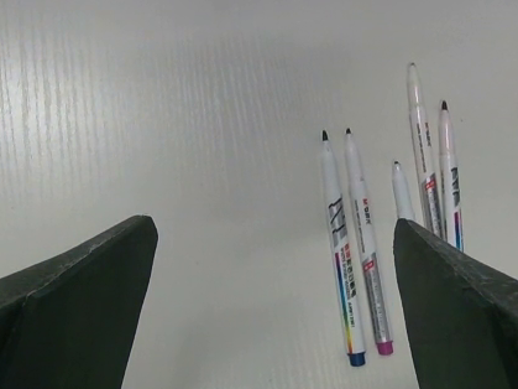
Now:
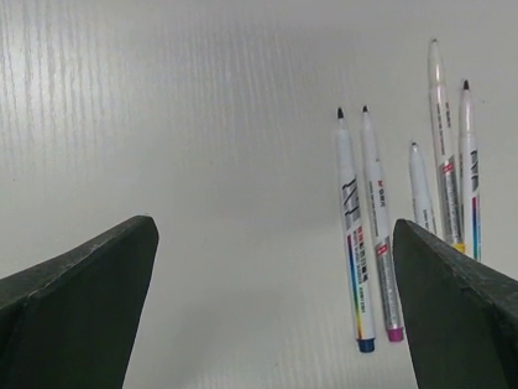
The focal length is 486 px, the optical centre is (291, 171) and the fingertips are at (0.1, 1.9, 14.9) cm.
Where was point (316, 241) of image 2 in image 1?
[305, 259]
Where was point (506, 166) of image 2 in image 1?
[485, 182]
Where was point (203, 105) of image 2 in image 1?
[193, 132]
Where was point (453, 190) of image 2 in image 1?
[435, 205]
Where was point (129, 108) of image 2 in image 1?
[122, 137]
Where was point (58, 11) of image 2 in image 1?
[54, 46]
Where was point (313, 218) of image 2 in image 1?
[301, 237]
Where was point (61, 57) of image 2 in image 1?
[56, 90]
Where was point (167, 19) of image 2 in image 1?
[157, 50]
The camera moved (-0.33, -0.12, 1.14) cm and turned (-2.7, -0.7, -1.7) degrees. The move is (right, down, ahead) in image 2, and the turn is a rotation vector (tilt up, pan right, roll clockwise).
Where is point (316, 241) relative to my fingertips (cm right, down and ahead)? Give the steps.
Same point in image 1: (305, 259)
Lens distortion: small
With the camera's turn undone = (305, 259) rotated by (2.7, 0.7, 1.7) degrees = (309, 236)
Disparity in x = 309 - 316 = -7 px, too small to triangulate
Estimated depth ≈ 26.7 cm
Right of the camera = (x - centre x) * depth / focal length = (316 - 291) * 26.7 / 486 = 1.4 cm
Down from the camera = (y - centre y) * depth / focal length = (241 - 171) * 26.7 / 486 = 3.8 cm
From the fingertips = (right, down, depth) - fingertips = (1.4, 3.8, 26.7) - (0.1, 1.9, 14.9) = (1.3, 1.9, 11.8) cm
Between the fingers? no
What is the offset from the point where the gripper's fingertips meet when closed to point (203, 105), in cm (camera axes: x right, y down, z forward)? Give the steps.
Same point in image 1: (193, 132)
Lens distortion: small
With the camera's turn undone = (193, 132) rotated by (2.7, 0.7, 1.7) degrees = (200, 106)
Disparity in x = 200 - 203 = -3 px, too small to triangulate
Estimated depth ≈ 26.1 cm
Right of the camera = (x - centre x) * depth / focal length = (203 - 291) * 26.1 / 486 = -4.7 cm
Down from the camera = (y - centre y) * depth / focal length = (105 - 171) * 26.1 / 486 = -3.5 cm
From the fingertips = (right, down, depth) - fingertips = (-4.7, -3.5, 26.1) - (0.1, 1.9, 14.9) = (-4.8, -5.4, 11.2) cm
Between the fingers? no
